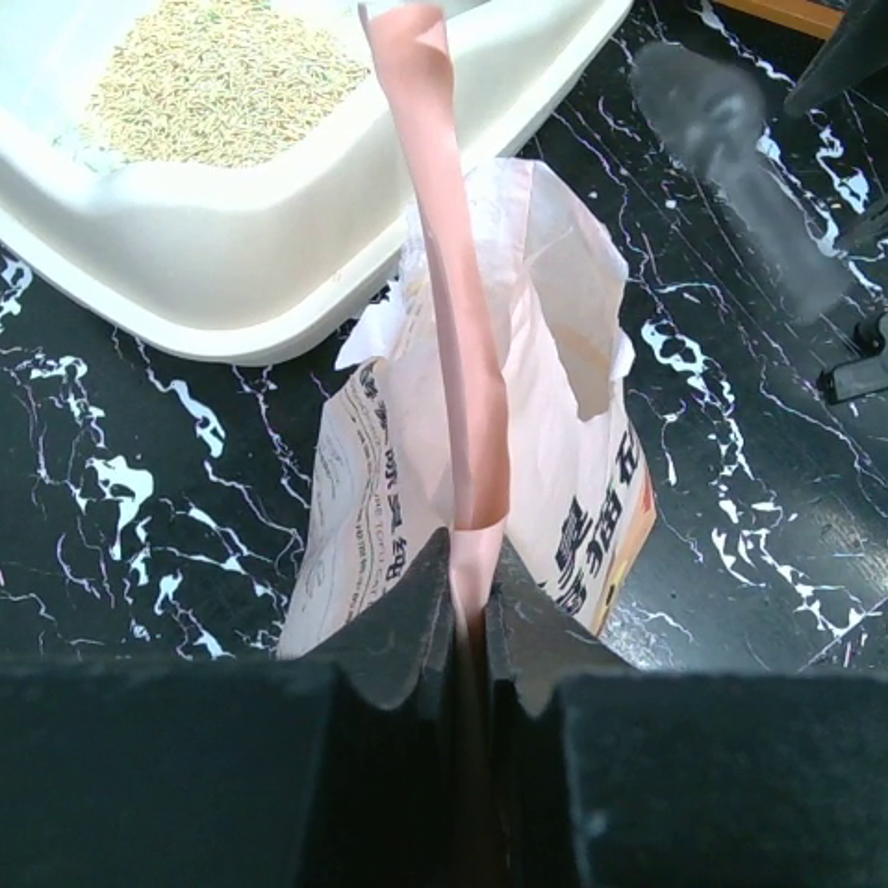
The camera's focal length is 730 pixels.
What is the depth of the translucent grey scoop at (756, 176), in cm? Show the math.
Real size ≈ 21.0 cm
Endpoints: (656, 43), (843, 292)
Size in pixels = √((843 − 656)² + (292 − 43)²) = 311 px
Depth = focal length × real size ÷ size in pixels = 730 × 21.0 ÷ 311 = 49.3 cm
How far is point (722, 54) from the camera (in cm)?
48.4
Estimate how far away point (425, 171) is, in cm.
9.1
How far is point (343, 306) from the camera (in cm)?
35.2
